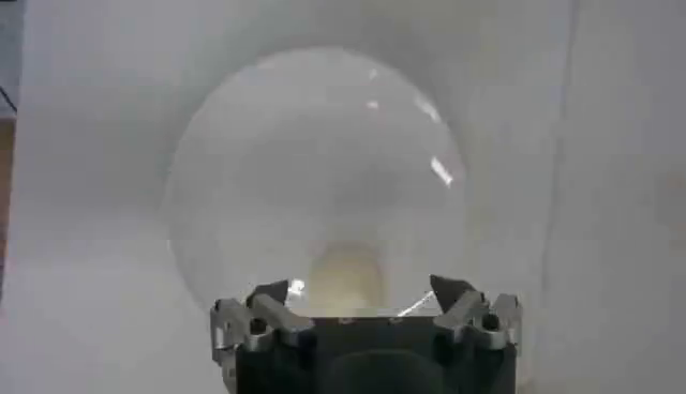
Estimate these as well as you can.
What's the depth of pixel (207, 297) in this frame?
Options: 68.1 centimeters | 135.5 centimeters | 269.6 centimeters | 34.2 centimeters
34.2 centimeters

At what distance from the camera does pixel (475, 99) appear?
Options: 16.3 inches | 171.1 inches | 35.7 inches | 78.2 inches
16.3 inches

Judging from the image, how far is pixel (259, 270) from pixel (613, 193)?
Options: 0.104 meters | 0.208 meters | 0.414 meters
0.414 meters

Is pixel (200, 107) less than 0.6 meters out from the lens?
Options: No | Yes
Yes

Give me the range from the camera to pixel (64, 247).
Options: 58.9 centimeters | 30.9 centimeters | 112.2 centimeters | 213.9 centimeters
30.9 centimeters

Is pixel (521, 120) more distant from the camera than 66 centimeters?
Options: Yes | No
No

